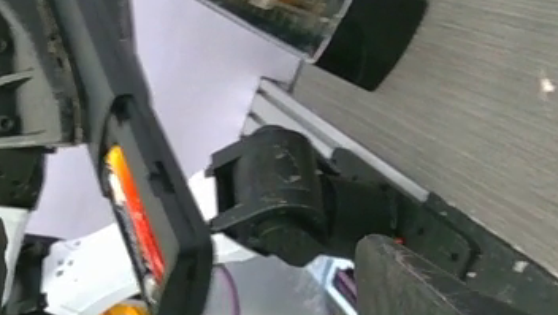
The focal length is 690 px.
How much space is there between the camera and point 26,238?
59.8 cm

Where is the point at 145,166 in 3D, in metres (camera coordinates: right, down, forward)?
(-0.032, 0.002, 0.157)

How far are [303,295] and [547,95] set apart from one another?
295mm

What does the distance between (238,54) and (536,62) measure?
0.401m

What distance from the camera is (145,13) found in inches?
29.28

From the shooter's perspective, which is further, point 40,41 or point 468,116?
point 468,116

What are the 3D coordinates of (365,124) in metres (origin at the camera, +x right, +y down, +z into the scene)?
(0.074, -0.029, 0.625)

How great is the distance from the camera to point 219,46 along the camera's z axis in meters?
0.792

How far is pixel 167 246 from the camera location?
14.7cm

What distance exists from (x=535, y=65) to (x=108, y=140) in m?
0.364

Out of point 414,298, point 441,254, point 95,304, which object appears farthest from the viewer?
point 95,304

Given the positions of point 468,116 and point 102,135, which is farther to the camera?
point 468,116

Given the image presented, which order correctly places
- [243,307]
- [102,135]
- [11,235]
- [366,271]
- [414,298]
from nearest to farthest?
[414,298] < [366,271] < [102,135] < [11,235] < [243,307]

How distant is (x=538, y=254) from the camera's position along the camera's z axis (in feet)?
1.436

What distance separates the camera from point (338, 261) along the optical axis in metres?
0.609

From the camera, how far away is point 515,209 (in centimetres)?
45.9

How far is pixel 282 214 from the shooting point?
0.470 m

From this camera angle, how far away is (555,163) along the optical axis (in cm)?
44.1

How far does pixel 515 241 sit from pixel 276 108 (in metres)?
0.373

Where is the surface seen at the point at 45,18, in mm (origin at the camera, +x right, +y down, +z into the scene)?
(-77, -46, 218)

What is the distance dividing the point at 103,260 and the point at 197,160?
0.310m

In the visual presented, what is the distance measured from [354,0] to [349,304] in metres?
0.252
